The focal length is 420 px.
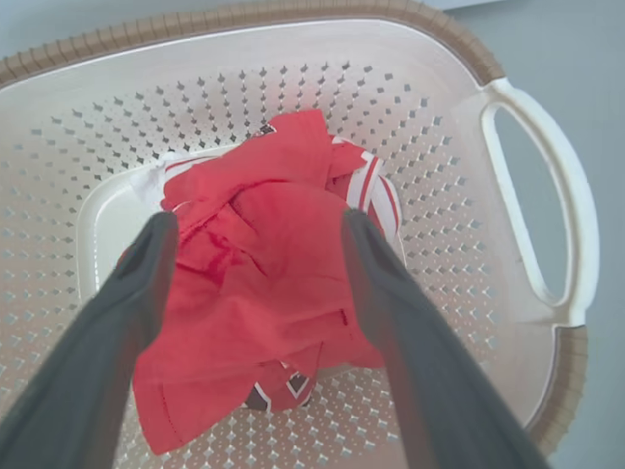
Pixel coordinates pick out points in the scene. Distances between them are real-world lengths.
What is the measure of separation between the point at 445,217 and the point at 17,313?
0.877 ft

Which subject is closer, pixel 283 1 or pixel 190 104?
pixel 283 1

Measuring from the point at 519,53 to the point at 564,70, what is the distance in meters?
0.043

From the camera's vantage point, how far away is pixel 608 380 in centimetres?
36.0

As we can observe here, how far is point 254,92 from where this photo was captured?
250 millimetres

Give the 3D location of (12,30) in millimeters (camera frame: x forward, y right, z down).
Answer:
(222, -181, -123)

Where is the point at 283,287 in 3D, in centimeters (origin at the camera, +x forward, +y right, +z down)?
(20.3, -1.4, 2.5)

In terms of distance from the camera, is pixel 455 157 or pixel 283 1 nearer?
pixel 283 1

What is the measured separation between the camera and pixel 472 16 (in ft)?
1.224

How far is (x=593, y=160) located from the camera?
1.233 feet

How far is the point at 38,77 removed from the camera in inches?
7.42

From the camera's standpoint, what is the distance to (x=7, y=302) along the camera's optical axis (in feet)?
0.742

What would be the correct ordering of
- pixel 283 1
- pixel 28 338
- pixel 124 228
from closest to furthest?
1. pixel 283 1
2. pixel 28 338
3. pixel 124 228

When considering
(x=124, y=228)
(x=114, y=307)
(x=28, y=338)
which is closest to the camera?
(x=114, y=307)

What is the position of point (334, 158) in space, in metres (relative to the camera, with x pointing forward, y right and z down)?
(0.301, 0.015, -0.055)

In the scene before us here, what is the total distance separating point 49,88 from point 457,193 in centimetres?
23.5

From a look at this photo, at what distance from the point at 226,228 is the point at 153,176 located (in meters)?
0.134

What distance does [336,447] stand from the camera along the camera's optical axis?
0.794 ft

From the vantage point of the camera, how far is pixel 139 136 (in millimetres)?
271

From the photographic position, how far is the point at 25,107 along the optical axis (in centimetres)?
20.1

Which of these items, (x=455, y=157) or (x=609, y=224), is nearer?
(x=455, y=157)

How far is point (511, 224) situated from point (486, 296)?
0.045 meters

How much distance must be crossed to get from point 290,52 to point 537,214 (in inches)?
10.17
